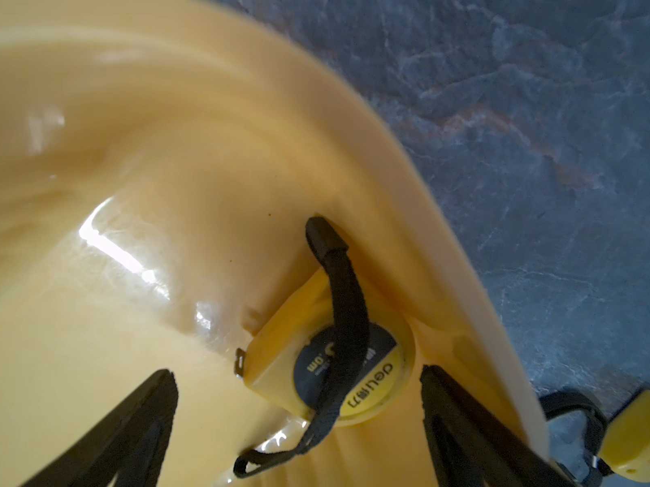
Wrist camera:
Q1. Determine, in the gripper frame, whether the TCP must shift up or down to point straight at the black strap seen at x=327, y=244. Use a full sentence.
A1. In the end effector's frame, pointing straight at the black strap seen at x=327, y=244 requires the gripper to move up.

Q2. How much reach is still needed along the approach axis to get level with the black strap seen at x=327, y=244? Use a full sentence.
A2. The black strap seen at x=327, y=244 lies ahead of the gripper tips, along the gripper axis, by 20 mm.

